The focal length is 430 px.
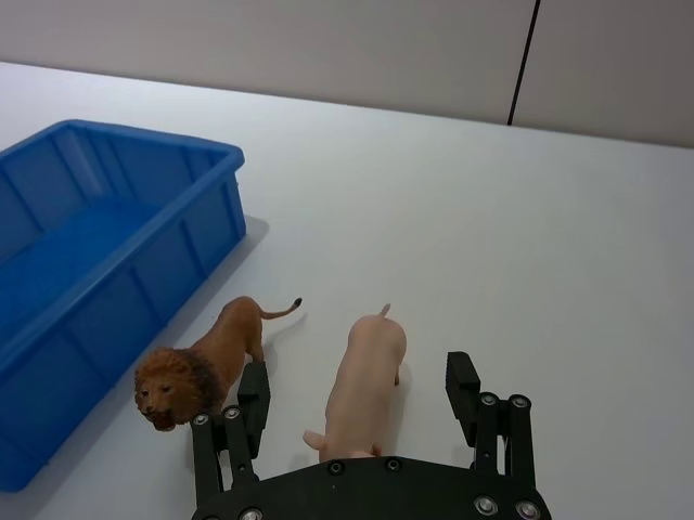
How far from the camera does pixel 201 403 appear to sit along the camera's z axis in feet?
0.59

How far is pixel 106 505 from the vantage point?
201mm

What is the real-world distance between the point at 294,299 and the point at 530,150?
0.971 ft

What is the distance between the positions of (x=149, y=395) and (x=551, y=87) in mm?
460

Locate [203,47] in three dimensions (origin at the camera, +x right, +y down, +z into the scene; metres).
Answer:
(-0.186, -0.281, 0.556)

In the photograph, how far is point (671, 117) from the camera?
411mm

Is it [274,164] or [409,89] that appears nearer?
[274,164]

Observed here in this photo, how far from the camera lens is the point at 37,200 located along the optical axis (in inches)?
13.33

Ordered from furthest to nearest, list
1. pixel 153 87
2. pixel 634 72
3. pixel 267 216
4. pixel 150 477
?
1. pixel 153 87
2. pixel 634 72
3. pixel 267 216
4. pixel 150 477

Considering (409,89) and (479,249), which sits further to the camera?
(409,89)

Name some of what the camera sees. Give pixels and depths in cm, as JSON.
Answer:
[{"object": "blue box", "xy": [142, 134], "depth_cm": 33.2}, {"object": "bare white tabletop", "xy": [521, 217], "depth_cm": 35.2}, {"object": "pale pink pig doll", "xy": [368, 374], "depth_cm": 19.9}, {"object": "brown maned lion doll", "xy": [201, 363], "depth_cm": 18.4}]

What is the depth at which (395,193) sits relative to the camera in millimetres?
384

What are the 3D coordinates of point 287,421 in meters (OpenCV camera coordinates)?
(-0.031, 0.087, 0.230)

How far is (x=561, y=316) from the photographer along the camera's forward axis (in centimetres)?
27.5

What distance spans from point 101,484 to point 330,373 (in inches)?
4.99

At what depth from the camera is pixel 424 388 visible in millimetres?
242

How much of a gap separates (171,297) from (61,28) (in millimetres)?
583

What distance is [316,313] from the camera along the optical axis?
28.5cm
